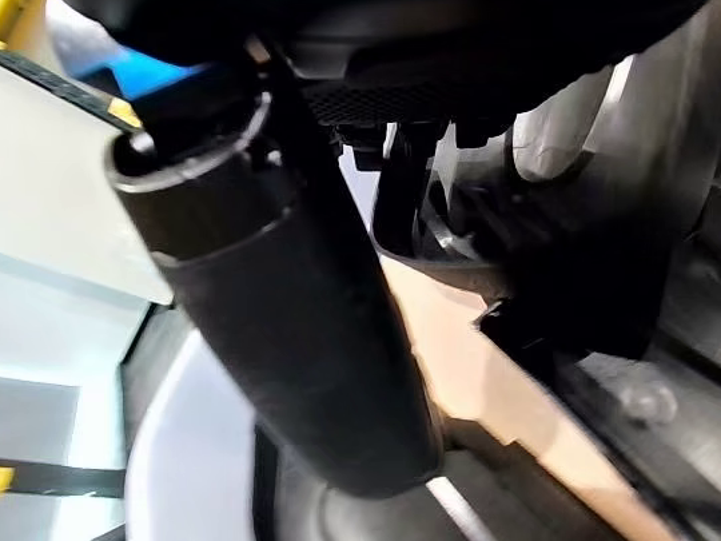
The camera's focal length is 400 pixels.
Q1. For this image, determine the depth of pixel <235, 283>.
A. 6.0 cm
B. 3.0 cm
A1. A

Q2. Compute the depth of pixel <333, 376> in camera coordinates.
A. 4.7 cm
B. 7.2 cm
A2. B

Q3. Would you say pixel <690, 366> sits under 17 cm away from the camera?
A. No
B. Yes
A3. B

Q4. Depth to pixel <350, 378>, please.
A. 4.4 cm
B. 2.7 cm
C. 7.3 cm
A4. C

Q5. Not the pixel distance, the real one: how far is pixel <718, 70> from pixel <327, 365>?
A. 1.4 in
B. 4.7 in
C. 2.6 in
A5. B

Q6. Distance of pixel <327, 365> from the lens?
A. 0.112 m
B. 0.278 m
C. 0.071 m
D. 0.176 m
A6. C

